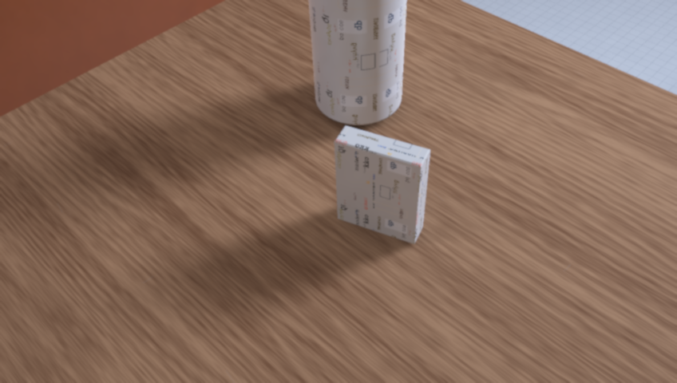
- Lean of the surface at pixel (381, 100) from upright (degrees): 0
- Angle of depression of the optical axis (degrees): 47
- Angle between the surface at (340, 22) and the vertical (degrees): 0
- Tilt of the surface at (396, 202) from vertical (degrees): 0
